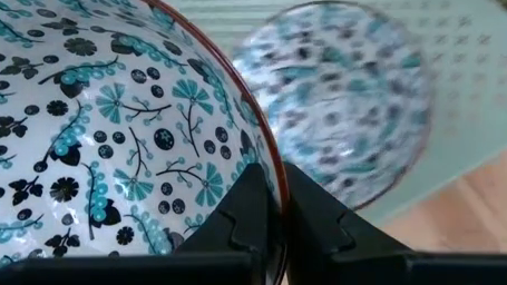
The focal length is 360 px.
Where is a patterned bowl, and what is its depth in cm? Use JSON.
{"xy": [328, 64], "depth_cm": 25.3}
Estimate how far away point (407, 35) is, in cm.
22.9
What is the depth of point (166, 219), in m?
0.15
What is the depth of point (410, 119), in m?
0.22
